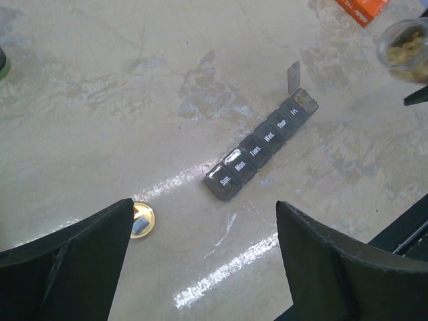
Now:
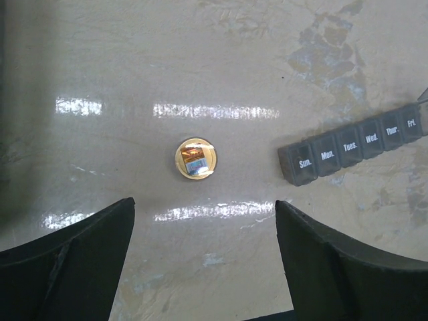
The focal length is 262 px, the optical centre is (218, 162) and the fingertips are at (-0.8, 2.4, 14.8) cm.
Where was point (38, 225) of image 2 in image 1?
out of view
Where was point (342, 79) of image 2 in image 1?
[227, 107]
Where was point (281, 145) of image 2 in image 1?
[203, 176]
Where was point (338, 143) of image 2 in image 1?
[245, 152]
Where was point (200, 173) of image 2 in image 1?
[144, 229]
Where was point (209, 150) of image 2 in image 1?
[144, 208]
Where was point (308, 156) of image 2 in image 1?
[225, 173]
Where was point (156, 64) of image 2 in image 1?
[75, 165]
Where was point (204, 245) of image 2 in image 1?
[180, 288]
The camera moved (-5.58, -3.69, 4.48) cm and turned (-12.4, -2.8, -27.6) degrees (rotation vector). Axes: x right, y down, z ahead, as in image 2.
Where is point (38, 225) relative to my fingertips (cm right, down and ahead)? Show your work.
Match in image 1: out of view, so can't triangulate
Depth by eye ≈ 20.7 cm
Right of the camera ≈ -14.4 cm
Down from the camera ≈ 5.1 cm
Offset = (right, down, depth) − fingertips = (-14.4, 5.1, 20.7) − (-0.8, 2.4, 14.8) = (-13.6, 2.7, 5.9) cm
Would closing now pinch that exact spot? no
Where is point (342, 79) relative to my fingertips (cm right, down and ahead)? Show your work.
Match in image 1: (227, 107)
Lens distortion: small
With the camera's turn undone = (227, 107) rotated by (12.4, 2.8, 27.6) degrees = (281, 61)
Parallax in x = 281 − 342 = -61 px
Pixels from centre = 281 − 218 = 63 px
Depth = (focal length × move right − pixels from centre × move ahead) ÷ parallax = (262 × (-5.58) − 63 × 4.48) ÷ (-61) = (-1461.96 − 282.24) ÷ (-61) = -1744.2 ÷ (-61) = 28.6 cm
Right of the camera = (x − centre x) × depth ÷ focal length = (342 − 218) × 28.6 ÷ 262 = 13.5 cm
Down from the camera = (y − centre y) × depth ÷ focal length = (79 − 162) × 28.6 ÷ 262 = -9.1 cm
Offset = (right, down, depth) − fingertips = (13.5, -9.1, 28.6) − (-0.8, 2.4, 14.8) = (14.3, -11.5, 13.8) cm
Would closing now pinch that exact spot? no
